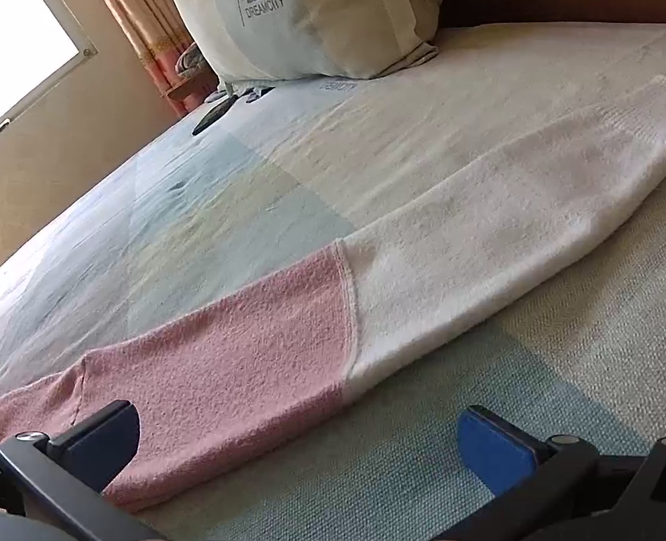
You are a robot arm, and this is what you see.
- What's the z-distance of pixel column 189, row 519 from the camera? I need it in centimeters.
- About 17 cm
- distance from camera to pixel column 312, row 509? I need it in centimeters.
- About 15 cm
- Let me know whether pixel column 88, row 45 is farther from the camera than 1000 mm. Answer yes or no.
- Yes
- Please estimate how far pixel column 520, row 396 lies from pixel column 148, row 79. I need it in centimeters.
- About 243 cm
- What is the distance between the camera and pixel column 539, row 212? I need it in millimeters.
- About 208 mm
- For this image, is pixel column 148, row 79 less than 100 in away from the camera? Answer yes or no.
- Yes
